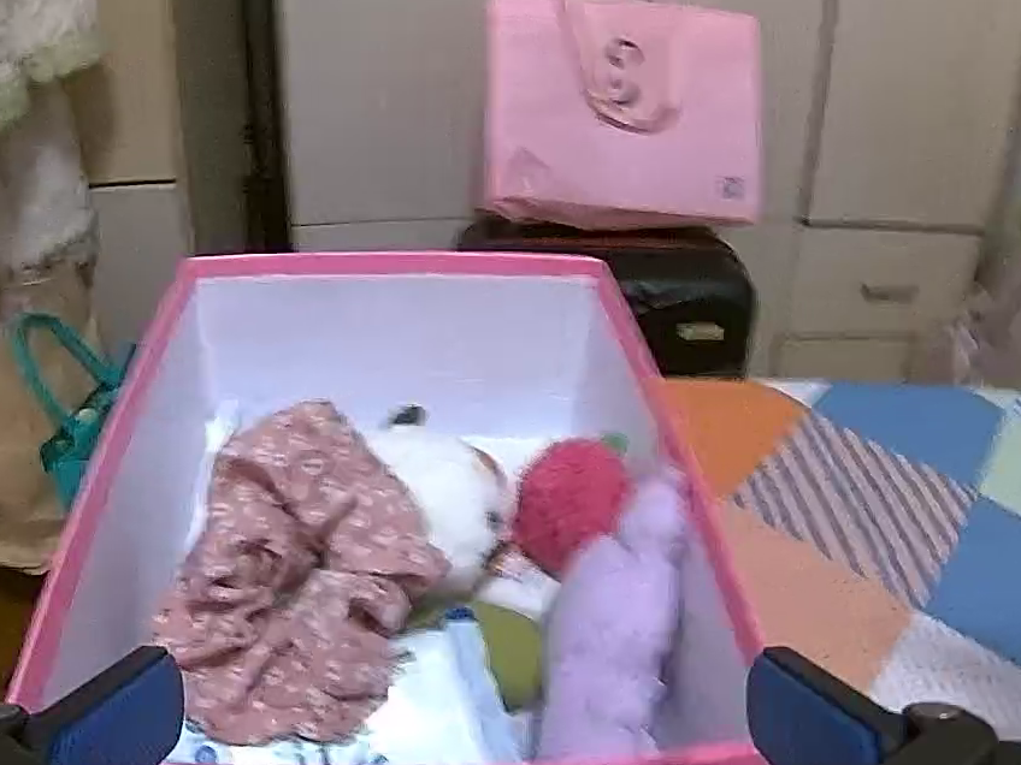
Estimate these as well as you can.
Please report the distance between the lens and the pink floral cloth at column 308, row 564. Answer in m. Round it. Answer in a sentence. Relative to the camera, the pink floral cloth at column 308, row 564 sits at a depth of 0.30 m.
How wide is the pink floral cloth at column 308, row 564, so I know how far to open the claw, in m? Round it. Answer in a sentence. The real width of the pink floral cloth at column 308, row 564 is roughly 0.07 m.
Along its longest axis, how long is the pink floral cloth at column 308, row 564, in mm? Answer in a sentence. End to end, the pink floral cloth at column 308, row 564 spans about 113 mm.
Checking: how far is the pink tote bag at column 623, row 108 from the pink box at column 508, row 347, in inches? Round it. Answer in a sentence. The vector from the pink tote bag at column 623, row 108 to the pink box at column 508, row 347 has a length of 24 in.
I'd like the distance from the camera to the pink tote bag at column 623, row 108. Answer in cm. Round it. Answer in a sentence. Looking through the camera, the pink tote bag at column 623, row 108 is about 95 cm away.
